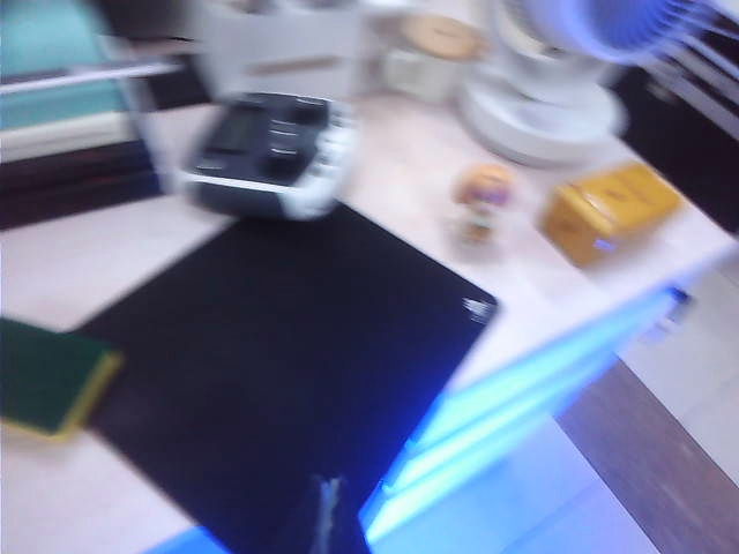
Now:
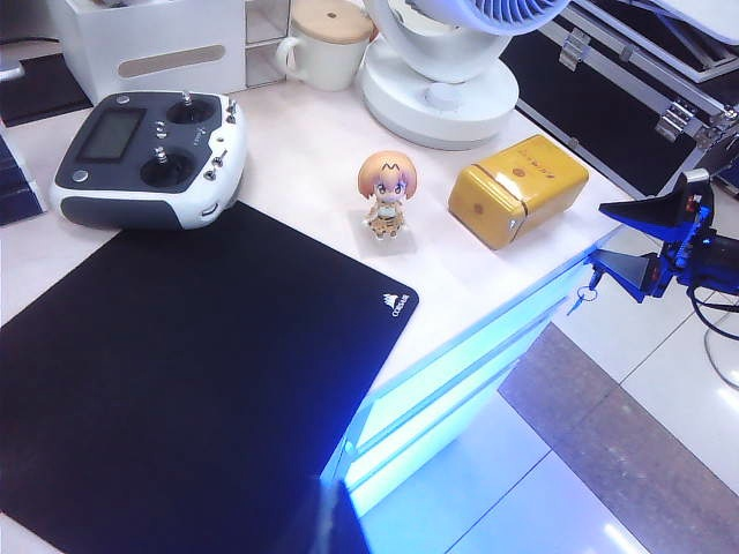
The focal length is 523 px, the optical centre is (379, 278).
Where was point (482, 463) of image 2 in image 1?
[529, 484]
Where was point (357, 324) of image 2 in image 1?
[442, 326]
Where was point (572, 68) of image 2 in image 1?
[665, 100]
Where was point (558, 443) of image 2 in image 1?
[610, 476]
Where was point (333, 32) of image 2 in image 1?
[438, 48]
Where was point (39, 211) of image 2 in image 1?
[166, 193]
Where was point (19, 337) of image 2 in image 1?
[145, 302]
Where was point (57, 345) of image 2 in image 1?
[177, 313]
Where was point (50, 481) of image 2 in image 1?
[165, 432]
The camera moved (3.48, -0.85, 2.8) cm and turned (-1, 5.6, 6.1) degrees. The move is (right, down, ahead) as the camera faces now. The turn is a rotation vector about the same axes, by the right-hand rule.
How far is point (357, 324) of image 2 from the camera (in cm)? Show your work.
Match in image 1: (442, 326)
Lens distortion: small
With the camera's turn undone = (442, 326) rotated by (1, -5.6, -6.1) degrees = (395, 312)
Disparity in x = 395 - 357 = 38 px
Pixels from centre = 395 - 379 = 16 px
Depth = (focal length × move right - pixels from centre × move ahead) / disparity = (523 × 3.48 - 16 × 2.8) / 38 = (1820.04 - 44.8) / 38 = 1775.24 / 38 = 46.7 cm
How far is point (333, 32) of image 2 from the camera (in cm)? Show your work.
Match in image 1: (438, 48)
Lens distortion: small
With the camera's turn undone = (438, 48) rotated by (1, -5.6, -6.1) degrees = (362, 36)
Disparity in x = 362 - 333 = 29 px
Pixels from centre = 362 - 379 = -17 px
Depth = (focal length × move right - pixels from centre × move ahead) / disparity = (523 × 3.48 - (-17) × 2.8) / 29 = (1820.04 - (-47.6)) / 29 = 1867.64 / 29 = 64.4 cm
